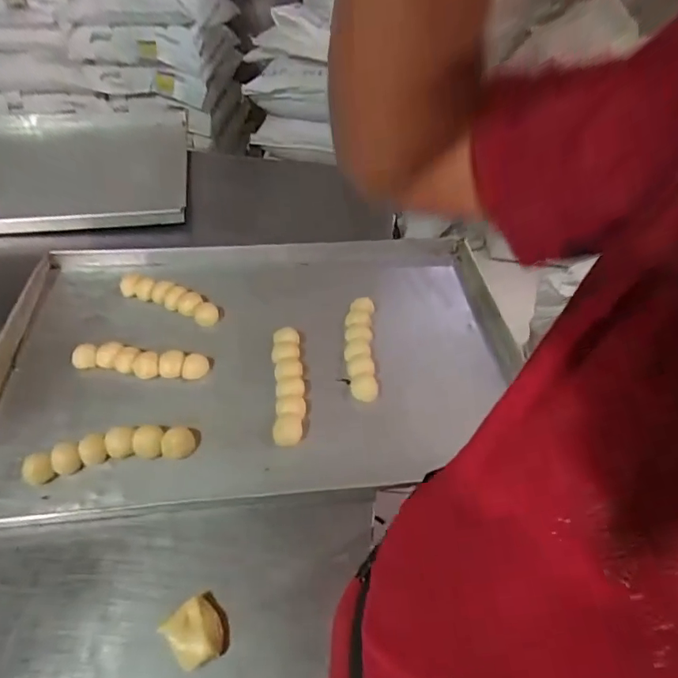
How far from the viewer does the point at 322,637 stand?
45.8 cm

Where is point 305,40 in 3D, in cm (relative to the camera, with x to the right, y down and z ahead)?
(-12.1, -107.3, 175.4)

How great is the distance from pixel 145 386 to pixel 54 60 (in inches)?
71.32

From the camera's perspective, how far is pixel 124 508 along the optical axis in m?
0.54

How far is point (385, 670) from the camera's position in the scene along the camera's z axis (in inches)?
10.89

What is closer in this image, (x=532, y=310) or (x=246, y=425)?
(x=246, y=425)

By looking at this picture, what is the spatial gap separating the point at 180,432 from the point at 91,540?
0.467 ft

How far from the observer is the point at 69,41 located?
1760 millimetres

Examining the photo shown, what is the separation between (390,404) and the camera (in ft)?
2.14

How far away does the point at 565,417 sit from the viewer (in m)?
0.22

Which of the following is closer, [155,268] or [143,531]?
[143,531]

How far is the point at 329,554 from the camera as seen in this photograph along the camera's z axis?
1.679 feet

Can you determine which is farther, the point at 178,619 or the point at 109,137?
the point at 109,137

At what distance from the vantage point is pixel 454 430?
62.7cm

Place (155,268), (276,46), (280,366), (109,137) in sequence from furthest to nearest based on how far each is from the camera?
(276,46)
(109,137)
(155,268)
(280,366)

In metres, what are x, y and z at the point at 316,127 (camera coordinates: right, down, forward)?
(-0.082, -0.770, 1.778)

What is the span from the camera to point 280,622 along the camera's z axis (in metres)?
0.47

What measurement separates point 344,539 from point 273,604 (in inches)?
3.70

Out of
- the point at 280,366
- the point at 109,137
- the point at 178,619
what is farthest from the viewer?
the point at 109,137

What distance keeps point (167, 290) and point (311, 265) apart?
0.805 ft

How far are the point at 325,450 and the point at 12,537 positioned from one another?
0.35 metres

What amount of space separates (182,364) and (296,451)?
7.97 inches

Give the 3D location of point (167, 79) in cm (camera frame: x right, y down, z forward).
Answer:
(-60.9, -92.4, 173.7)
